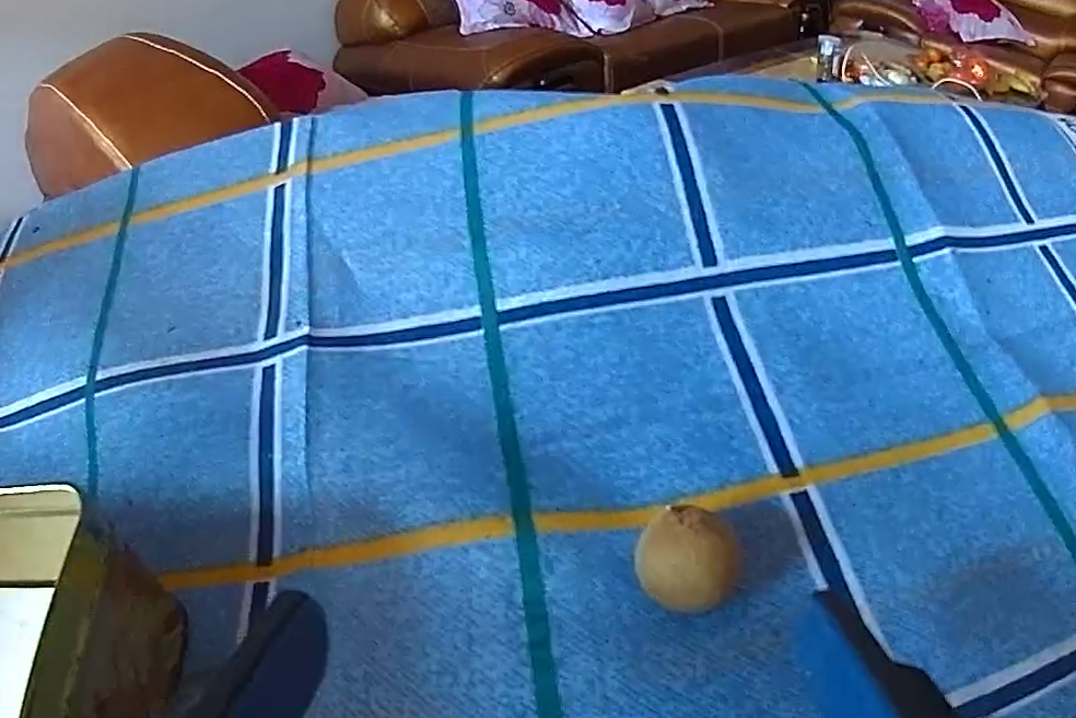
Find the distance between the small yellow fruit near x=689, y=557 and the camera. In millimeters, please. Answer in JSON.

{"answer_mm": 147}

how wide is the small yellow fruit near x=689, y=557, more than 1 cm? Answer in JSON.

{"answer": true}

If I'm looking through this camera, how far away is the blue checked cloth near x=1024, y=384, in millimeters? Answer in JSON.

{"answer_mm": 187}

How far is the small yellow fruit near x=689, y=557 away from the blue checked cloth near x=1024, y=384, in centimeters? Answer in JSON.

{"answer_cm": 14.1}

